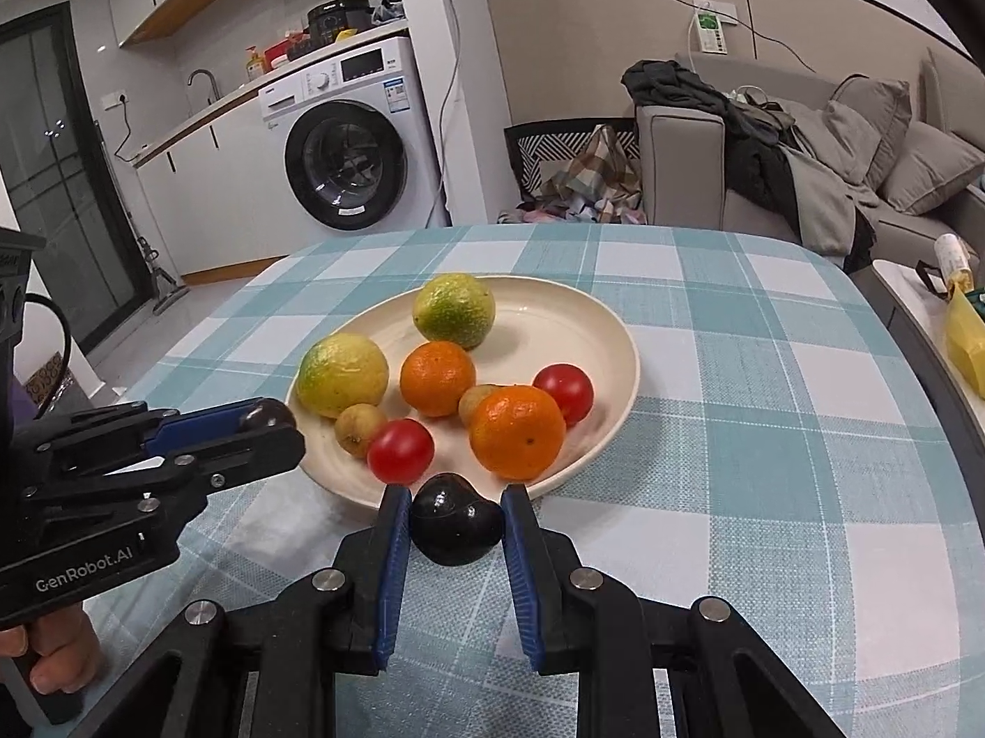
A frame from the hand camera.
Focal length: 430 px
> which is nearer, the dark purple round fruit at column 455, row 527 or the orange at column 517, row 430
dark purple round fruit
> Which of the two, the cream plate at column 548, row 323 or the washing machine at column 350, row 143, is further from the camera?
washing machine
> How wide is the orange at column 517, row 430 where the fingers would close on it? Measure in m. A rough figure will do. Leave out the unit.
0.04
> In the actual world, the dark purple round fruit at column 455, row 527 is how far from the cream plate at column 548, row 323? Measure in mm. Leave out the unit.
192
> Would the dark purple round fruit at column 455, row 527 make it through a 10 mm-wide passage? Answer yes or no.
No
